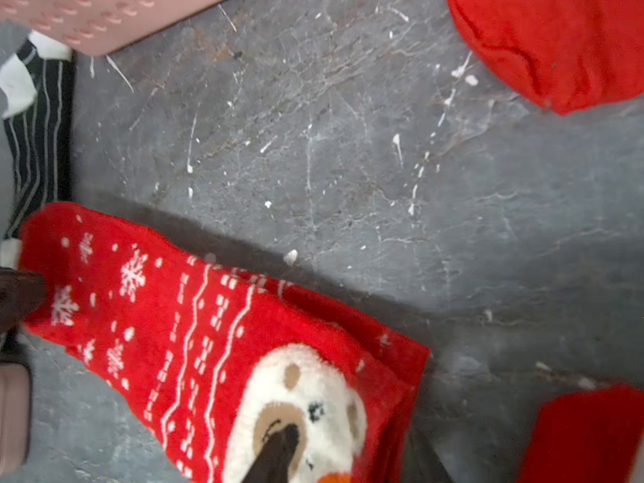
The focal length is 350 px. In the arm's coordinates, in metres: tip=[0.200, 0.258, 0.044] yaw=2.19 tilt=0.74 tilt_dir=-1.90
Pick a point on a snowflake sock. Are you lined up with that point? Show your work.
Snowflake sock: at (588, 18)
Where the gripper would land if lowered vertically: (353, 447)
Error right in the picture: about 0.062 m
Error up in the picture: about 0.113 m
Picture right, in the arm's axes = (cos(yaw), sin(yaw)) = (cos(2.19), sin(2.19)) = (-0.580, 0.814)
Picture up, in the arm's axes = (-sin(yaw), cos(yaw)) = (-0.814, -0.580)
Move = error right * picture right + error up * picture up = 0.062 * (-0.580, 0.814) + 0.113 * (-0.814, -0.580) = (-0.128, -0.015) m
Target = tip + move = (0.200, 0.258) + (-0.128, -0.015) = (0.072, 0.243) m
Length of the move = sqrt((-0.128)^2 + (-0.015)^2) = 0.129 m
Lined up (within 0.02 m)? 0.129 >= 0.02, so no
